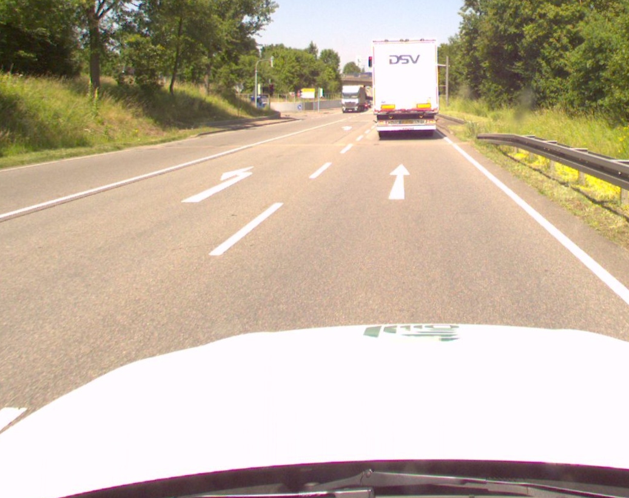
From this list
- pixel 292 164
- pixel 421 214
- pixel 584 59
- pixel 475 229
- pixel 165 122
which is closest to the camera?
pixel 475 229

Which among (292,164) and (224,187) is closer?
(224,187)

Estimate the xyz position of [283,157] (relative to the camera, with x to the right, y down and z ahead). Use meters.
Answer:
(-0.79, -2.52, 16.65)

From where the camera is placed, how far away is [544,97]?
2670 cm

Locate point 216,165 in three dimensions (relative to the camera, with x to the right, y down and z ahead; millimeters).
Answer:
(-2320, -2066, 14950)

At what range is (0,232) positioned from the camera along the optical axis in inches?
310

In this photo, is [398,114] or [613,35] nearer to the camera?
[613,35]

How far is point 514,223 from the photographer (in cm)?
708

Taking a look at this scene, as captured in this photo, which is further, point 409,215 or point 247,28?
point 247,28

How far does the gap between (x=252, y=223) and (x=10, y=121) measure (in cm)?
1773

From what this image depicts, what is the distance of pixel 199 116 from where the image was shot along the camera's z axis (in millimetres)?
38871

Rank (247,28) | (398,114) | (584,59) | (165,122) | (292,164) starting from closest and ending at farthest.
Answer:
(292,164) → (584,59) → (398,114) → (165,122) → (247,28)

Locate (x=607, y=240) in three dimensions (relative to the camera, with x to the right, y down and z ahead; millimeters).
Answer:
(3150, -52, 6078)

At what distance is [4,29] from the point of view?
37.3 metres

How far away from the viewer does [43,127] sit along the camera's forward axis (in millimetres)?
23667

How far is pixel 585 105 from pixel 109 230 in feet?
62.3

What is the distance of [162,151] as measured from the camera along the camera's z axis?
20.2 m

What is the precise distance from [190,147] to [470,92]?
115 feet

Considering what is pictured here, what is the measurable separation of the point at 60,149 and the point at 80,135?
4043mm

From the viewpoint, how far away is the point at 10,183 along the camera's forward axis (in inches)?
499

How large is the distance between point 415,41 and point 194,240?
56.2 ft

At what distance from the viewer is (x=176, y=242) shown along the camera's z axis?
7.06m

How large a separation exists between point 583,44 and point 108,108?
22.7 m
